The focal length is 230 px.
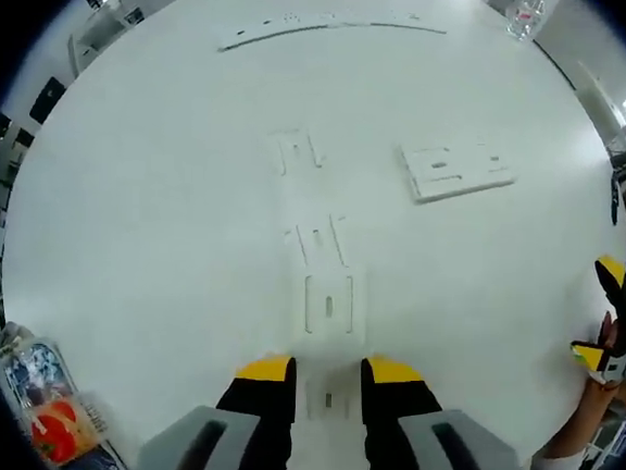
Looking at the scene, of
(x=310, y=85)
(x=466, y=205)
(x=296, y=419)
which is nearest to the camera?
(x=296, y=419)

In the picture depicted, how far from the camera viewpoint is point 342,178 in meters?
0.14

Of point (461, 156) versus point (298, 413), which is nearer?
point (298, 413)

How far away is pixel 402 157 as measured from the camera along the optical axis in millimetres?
142

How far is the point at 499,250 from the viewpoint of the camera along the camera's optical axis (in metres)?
0.12

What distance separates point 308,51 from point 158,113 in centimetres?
15.9

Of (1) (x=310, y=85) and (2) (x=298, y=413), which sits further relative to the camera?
(1) (x=310, y=85)

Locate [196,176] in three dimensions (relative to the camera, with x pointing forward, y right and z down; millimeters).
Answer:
(149, -85, -43)

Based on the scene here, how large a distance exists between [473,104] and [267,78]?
0.19m

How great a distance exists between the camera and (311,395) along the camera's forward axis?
0.12 metres

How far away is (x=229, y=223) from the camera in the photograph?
14.0 centimetres

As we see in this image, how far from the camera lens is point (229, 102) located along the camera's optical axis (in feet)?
0.53

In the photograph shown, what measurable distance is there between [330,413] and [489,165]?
212mm

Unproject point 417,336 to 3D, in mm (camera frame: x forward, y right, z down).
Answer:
(119, 63, 61)

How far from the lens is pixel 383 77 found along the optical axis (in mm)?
157

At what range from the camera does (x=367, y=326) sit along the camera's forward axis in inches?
4.83

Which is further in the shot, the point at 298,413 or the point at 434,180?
the point at 434,180

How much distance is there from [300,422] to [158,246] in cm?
15.7

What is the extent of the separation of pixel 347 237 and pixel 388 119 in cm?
9.6

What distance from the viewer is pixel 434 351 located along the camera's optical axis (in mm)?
116

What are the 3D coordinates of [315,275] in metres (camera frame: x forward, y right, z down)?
(0.130, 0.002, 0.023)

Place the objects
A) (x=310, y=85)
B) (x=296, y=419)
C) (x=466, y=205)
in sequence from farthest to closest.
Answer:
(x=310, y=85) → (x=466, y=205) → (x=296, y=419)

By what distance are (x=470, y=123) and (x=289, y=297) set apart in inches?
7.80
